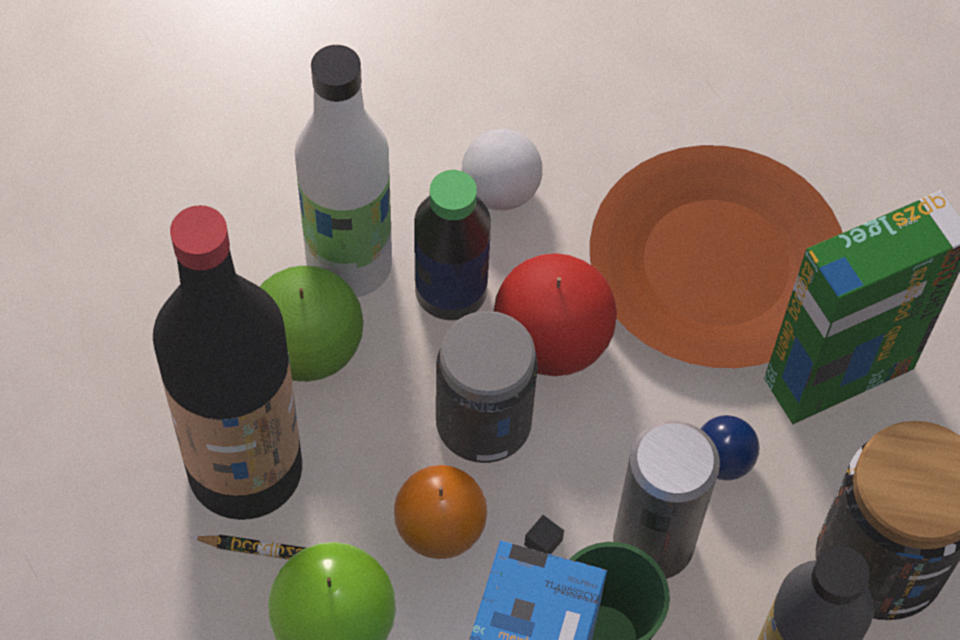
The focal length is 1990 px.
Q: From where this photo was taken, how far away is the bottle at (451,247)? A rough figure will do. Say it as you would aloud.
A: one hundred twenty-eight centimetres
Q: From where this photo was taken, how far away is the point at (941,597)? A rough figure will do. Say it as you would aloud.
A: one hundred twenty-eight centimetres
Q: From where this photo was taken, how far away is the can at (667,493)? A rough figure will do. Say it as you would aloud.
A: one hundred sixteen centimetres
Q: From where this photo was taken, how far away is the point at (651,232)? A rough figure will do. Say it as you would aloud.
A: one hundred forty centimetres
Q: From where this photo was taken, how far away is the plate at (707,251)? A rough figure will do. Say it as you would aloud.
A: one hundred thirty-nine centimetres
Q: From where this photo was taken, how far away is the point at (93,262)? A rough figure will do. Say it as you would aloud.
A: one hundred thirty-eight centimetres
